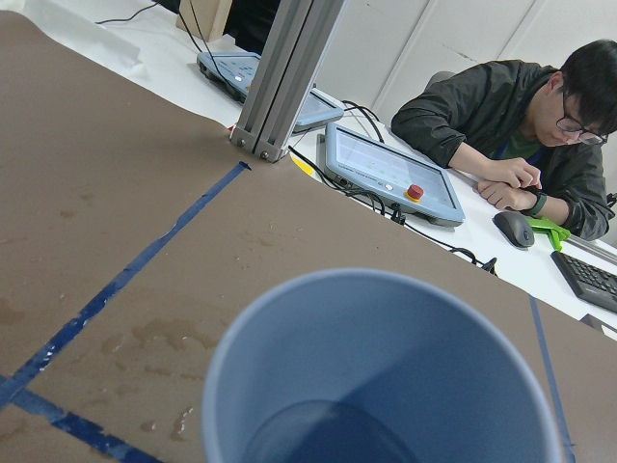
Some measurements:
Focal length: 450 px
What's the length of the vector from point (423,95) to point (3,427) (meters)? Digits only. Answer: 1.183
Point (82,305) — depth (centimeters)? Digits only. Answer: 30.1
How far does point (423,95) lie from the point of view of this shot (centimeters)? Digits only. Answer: 120.9
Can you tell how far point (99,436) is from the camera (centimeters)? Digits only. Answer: 24.4
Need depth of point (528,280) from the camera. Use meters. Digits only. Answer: 0.846
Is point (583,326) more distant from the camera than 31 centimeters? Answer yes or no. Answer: Yes.
